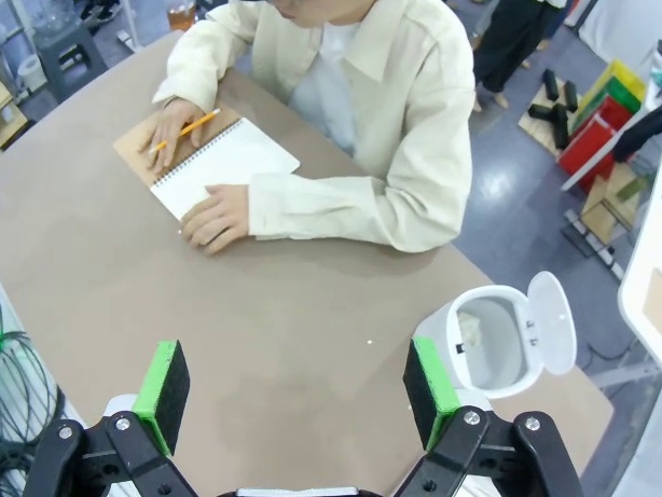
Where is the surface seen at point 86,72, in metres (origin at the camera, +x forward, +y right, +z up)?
(1.735, -1.362, 0.991)

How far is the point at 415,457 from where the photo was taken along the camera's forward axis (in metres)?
0.479

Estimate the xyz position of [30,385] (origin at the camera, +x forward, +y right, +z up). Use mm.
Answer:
(552, -569, -256)

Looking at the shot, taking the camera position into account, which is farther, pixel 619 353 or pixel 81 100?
pixel 619 353

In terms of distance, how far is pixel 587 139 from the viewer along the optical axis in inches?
65.28

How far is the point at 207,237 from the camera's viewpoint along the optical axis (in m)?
0.525

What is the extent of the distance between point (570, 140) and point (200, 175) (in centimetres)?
211.2

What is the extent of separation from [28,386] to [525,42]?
217.3cm

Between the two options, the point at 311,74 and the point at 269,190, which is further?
the point at 311,74

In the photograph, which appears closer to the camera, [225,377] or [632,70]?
[225,377]

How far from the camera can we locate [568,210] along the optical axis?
1.785 meters

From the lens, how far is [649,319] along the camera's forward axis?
631 millimetres

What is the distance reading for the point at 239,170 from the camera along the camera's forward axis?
24.24 inches

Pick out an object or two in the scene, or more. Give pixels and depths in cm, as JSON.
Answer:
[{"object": "yellow pencil", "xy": [187, 129], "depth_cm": 60.5}]

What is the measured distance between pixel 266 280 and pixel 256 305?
0.129 feet

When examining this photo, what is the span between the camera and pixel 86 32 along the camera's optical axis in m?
1.465

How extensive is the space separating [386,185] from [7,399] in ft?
2.679

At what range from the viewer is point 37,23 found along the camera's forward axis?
4.271ft
